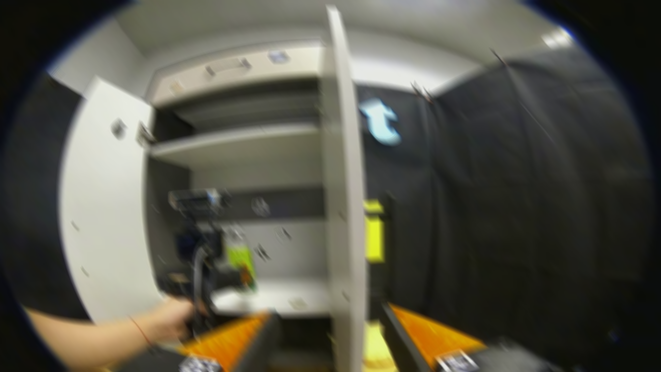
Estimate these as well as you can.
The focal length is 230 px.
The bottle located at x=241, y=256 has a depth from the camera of 21 in.
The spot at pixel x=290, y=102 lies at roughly 26 in from the camera.
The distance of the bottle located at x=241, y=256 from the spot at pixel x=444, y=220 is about 40 in.
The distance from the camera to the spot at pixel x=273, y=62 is 19 in.
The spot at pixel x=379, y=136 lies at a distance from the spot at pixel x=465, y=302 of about 43 in.
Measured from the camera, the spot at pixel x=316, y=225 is 30 in away.
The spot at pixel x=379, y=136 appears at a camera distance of 45 in.
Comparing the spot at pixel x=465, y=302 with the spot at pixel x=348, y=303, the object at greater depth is the spot at pixel x=465, y=302.
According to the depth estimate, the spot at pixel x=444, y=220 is 42 in from the camera.
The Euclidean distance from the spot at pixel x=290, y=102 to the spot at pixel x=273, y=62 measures 7 in.
